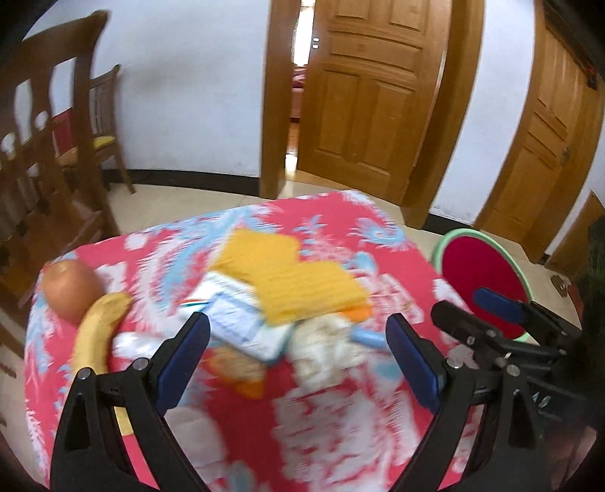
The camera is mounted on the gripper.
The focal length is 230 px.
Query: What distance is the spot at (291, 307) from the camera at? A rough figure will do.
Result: Maybe 152 mm.
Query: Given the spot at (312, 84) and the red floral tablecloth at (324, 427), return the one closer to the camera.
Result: Pretty sure it's the red floral tablecloth at (324, 427).
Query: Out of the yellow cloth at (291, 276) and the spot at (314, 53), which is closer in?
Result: The nearer one is the yellow cloth at (291, 276).
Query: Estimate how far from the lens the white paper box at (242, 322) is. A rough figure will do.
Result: Roughly 162 mm from the viewpoint.
